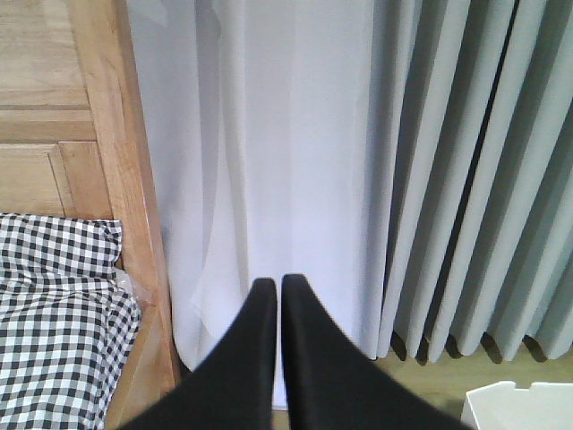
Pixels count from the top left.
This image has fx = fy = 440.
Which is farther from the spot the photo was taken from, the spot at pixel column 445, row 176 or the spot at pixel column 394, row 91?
the spot at pixel column 445, row 176

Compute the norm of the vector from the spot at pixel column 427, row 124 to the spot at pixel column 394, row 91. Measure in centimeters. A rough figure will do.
11 cm

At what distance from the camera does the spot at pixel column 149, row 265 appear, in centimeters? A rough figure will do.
84 cm

